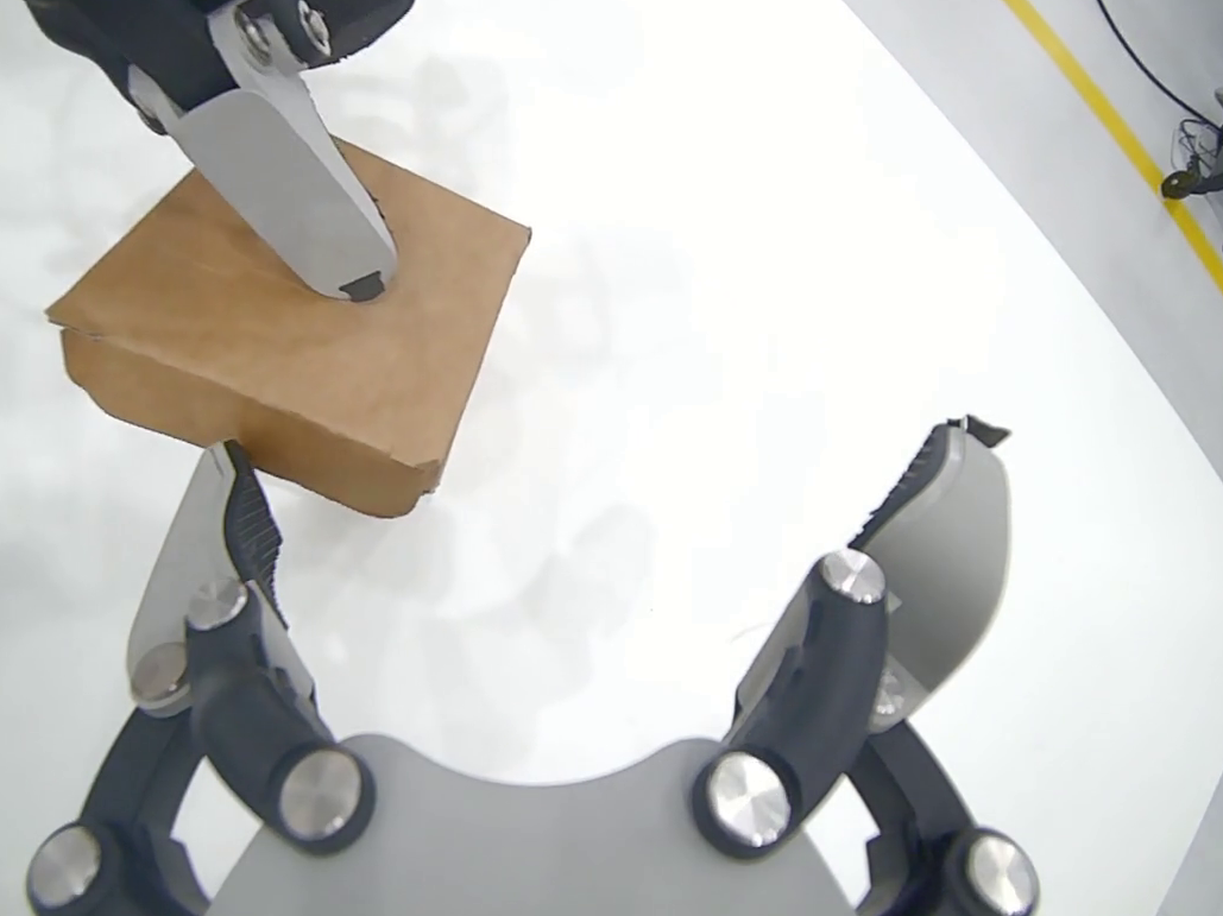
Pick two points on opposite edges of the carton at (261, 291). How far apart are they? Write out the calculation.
Real span ≈ 8.0 cm
Opposite edges: (122, 238), (477, 375)
Span in pixels = √((477 - 122)² + (375 - 238)²) = 381 px
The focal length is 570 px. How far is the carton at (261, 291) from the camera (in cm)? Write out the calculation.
Depth = focal length × real span / span in pixels = 570 × 8.0 / 381 = 12.0 cm
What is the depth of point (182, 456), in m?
0.21
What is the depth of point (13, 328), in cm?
20.1
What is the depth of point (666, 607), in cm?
24.4
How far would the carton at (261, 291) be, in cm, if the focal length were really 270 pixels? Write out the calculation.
Depth = focal length × real span / span in pixels = 270 × 8.0 / 381 = 5.7 cm
